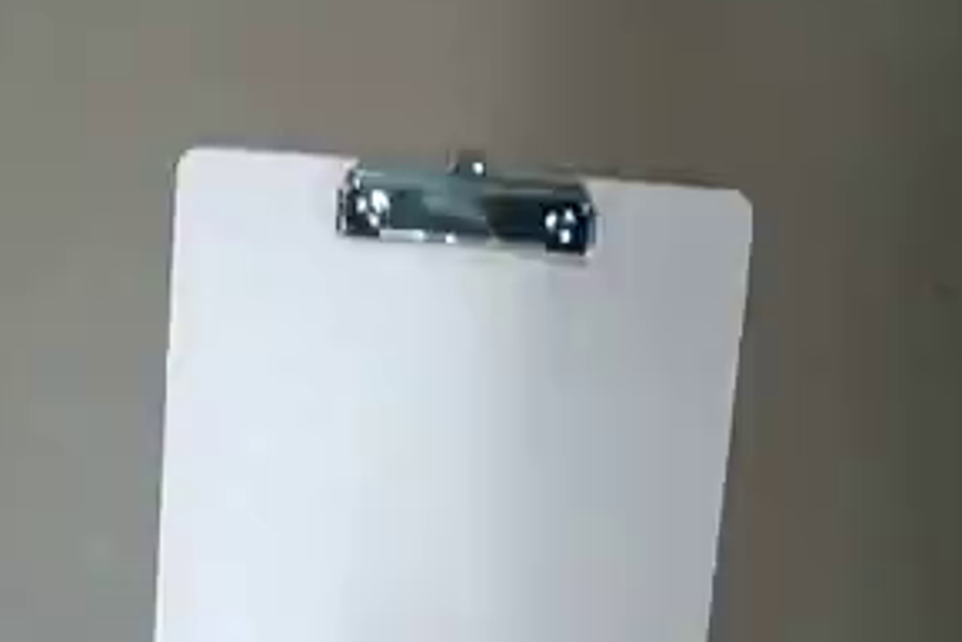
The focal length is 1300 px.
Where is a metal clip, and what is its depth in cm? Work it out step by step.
Position in the image: (471, 204)
Opposite edges: (342, 189), (593, 213)
Size in pixels = sqrt((593 - 342)^2 + (213 - 189)^2) = 252 px
Actual size: about 9.6 cm
Distance = focal length * actual size / size in pixels = 1300 * 9.6 / 252 = 49.5 cm
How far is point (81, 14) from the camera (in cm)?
48.3
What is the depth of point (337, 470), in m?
0.51
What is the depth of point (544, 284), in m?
0.50
